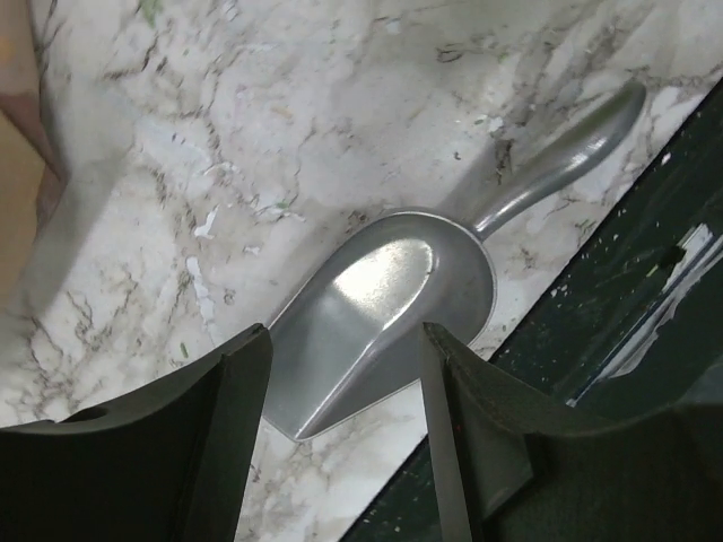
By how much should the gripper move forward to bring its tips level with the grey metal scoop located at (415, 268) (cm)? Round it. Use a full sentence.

The approach depth from the fingertips to the grey metal scoop located at (415, 268) is about 8 cm.

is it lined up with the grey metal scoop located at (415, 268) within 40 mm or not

no

